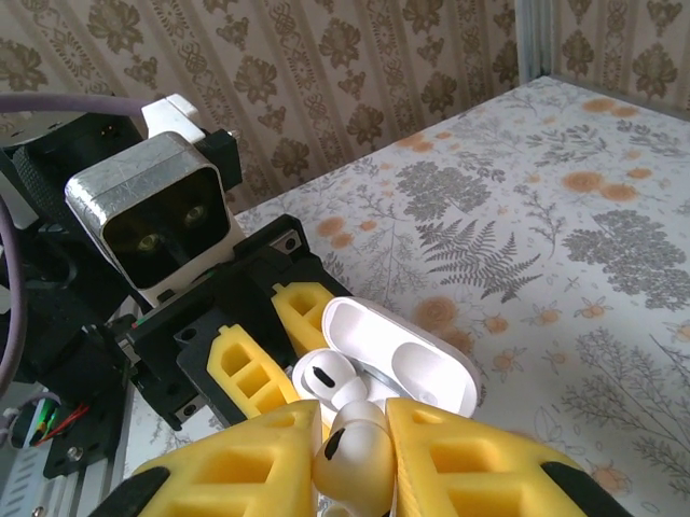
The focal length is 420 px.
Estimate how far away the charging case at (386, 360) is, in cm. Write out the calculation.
Actual span ≈ 5.9 cm
Opposite edges: (321, 324), (474, 409)
Span in pixels = √((474 - 321)² + (409 - 324)²) = 175 px
Depth = focal length × actual span / span in pixels = 420 × 5.9 / 175 = 14.2 cm
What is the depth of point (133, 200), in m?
0.124
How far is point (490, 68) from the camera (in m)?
0.739
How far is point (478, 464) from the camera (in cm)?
7.1
